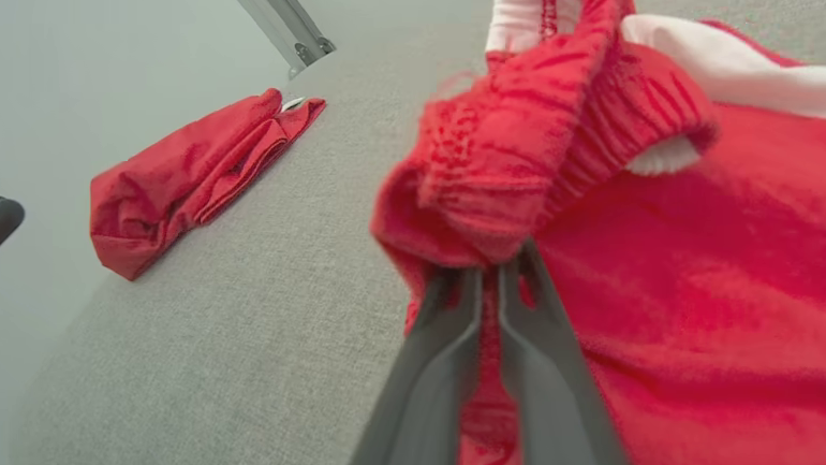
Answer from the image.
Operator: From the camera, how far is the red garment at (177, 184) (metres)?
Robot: 0.403
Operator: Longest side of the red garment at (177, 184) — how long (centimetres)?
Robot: 17.6
